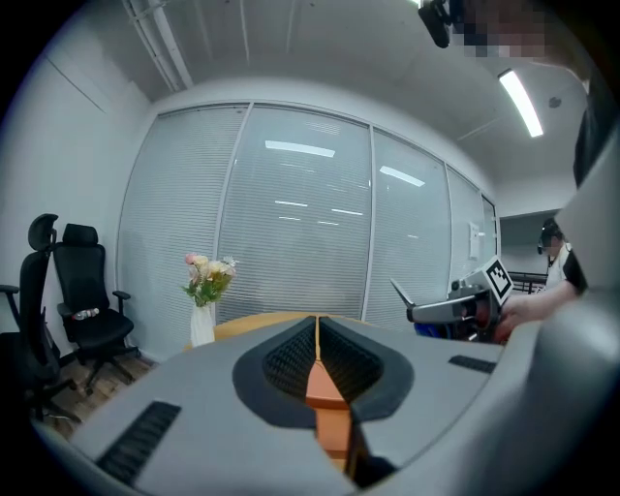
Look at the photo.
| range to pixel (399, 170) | 45.0 inches |
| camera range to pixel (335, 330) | 3.5 inches |
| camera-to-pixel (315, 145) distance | 40.1 inches |
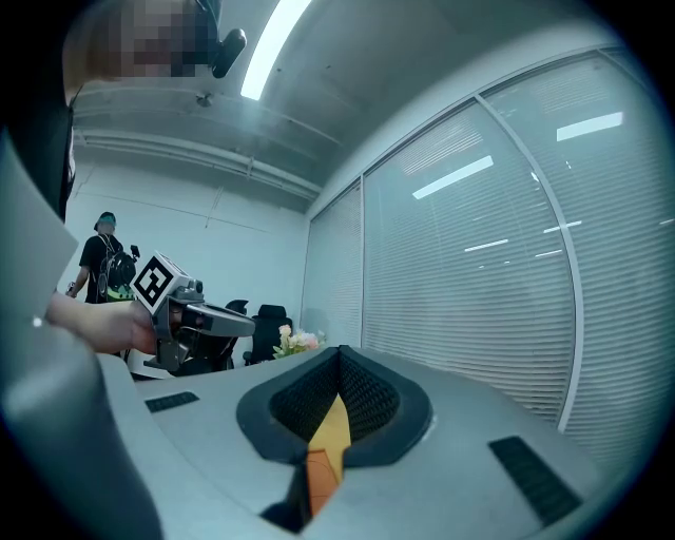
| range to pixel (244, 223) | 76.7 inches |
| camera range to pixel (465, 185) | 23.9 inches |
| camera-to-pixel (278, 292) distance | 80.2 inches |
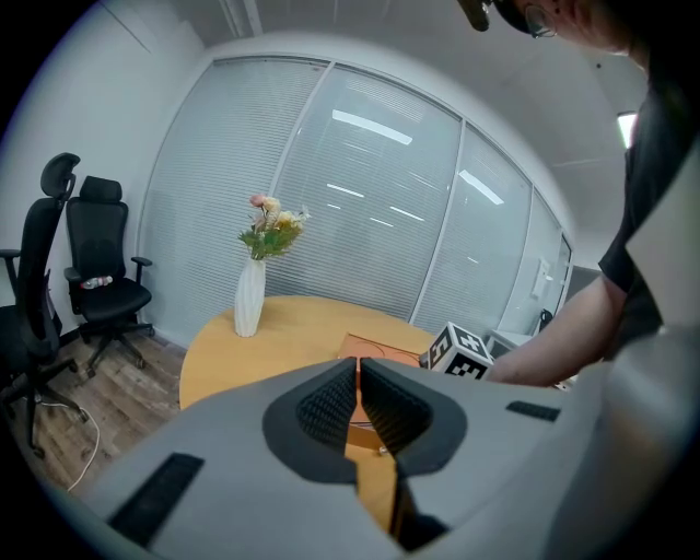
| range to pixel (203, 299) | 34.7 inches |
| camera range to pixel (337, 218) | 36.7 inches |
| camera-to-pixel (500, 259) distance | 46.0 inches |
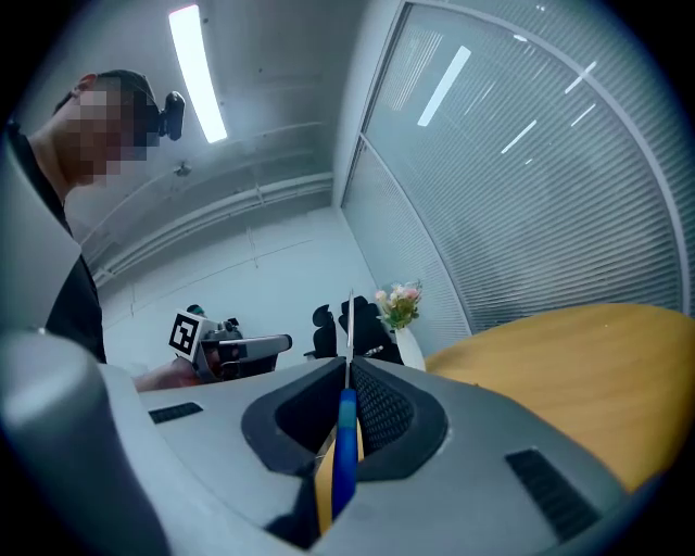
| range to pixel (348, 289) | 85.3 inches |
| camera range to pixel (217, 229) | 82.3 inches |
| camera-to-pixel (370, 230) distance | 66.0 inches |
